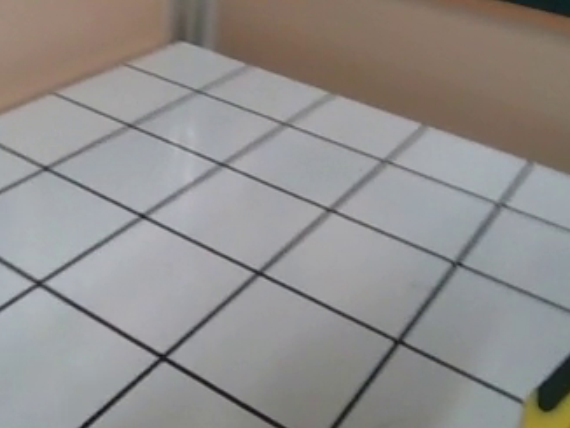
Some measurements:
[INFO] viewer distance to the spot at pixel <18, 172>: 52.2 centimeters
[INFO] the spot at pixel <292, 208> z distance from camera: 52.8 centimeters
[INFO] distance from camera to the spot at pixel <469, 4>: 67.5 centimeters
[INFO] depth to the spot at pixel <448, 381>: 39.9 centimeters
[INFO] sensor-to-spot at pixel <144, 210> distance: 50.1 centimeters
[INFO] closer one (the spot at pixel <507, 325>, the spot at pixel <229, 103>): The spot at pixel <507, 325>
